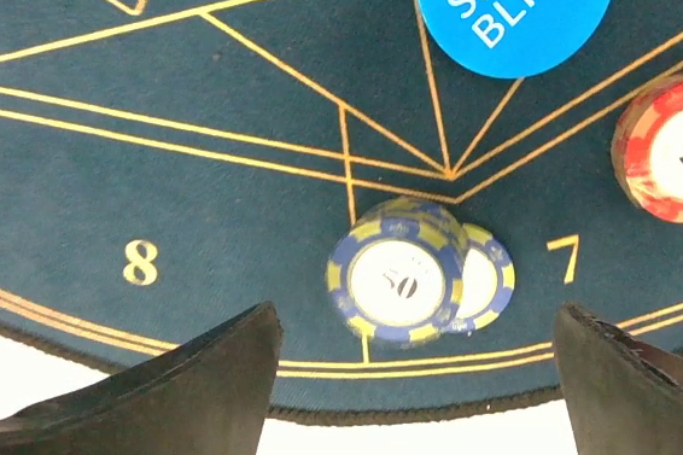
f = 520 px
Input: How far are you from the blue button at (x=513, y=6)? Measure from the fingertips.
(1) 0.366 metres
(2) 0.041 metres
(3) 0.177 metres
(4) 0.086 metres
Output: (4) 0.086 metres
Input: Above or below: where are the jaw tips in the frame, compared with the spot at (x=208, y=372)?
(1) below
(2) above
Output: (2) above
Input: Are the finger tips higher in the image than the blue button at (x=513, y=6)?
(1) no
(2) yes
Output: (1) no
